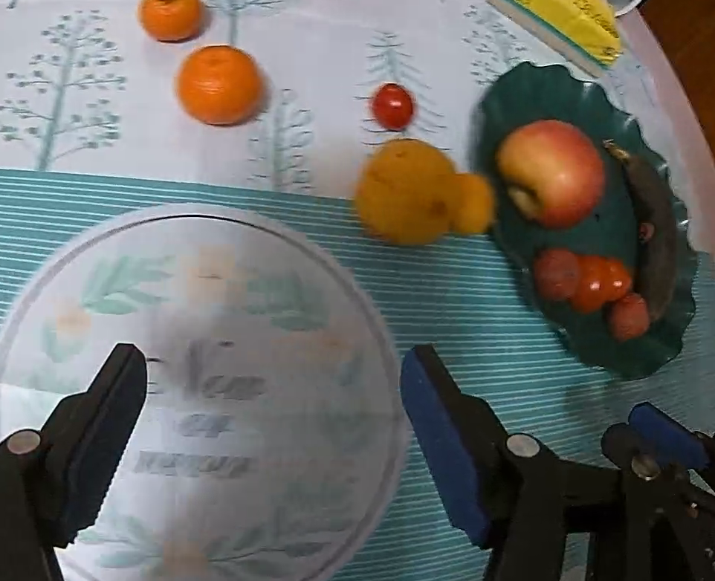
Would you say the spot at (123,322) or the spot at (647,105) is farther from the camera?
the spot at (647,105)
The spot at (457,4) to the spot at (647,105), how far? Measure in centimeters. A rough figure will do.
~26 centimeters
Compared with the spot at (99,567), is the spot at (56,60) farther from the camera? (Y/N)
Y
